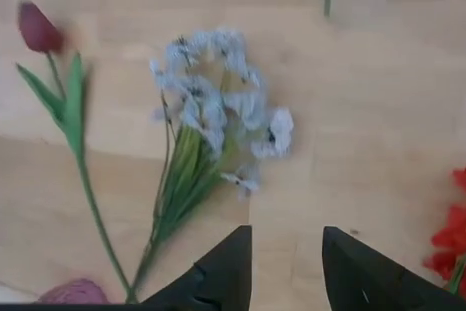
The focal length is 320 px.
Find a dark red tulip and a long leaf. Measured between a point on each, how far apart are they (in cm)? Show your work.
Dark red tulip: at (43, 38), depth ≈ 32.4 cm
Long leaf: at (52, 103), depth ≈ 35.0 cm
Difference across the image ≈ 6.0 cm
Depth difference = 35.0 - 32.4 = 2.6 cm
Distance = sqrt(difference across the image^2 + depth difference^2) = sqrt(6.0^2 + 2.6^2) = 6.5 cm
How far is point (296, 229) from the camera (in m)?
0.278
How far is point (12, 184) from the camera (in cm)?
39.4
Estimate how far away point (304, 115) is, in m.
0.267
